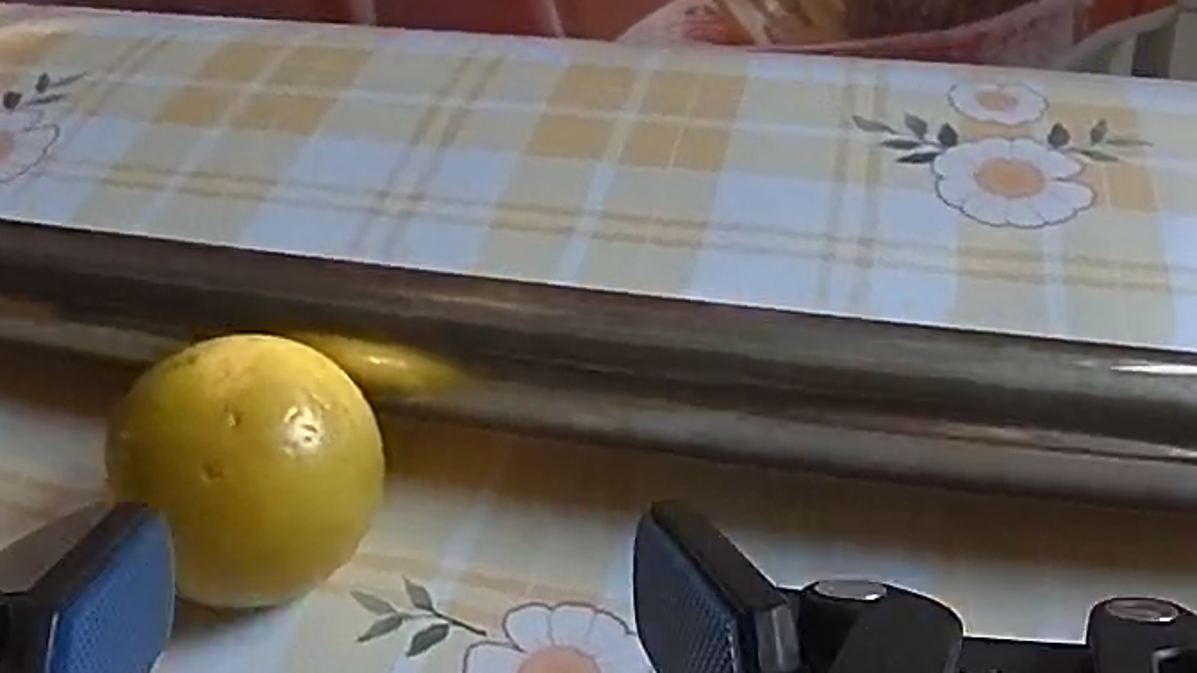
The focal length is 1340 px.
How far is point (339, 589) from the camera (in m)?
0.226
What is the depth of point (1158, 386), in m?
0.196
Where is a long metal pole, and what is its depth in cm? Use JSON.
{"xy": [527, 356], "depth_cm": 23.2}
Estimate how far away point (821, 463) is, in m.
0.218
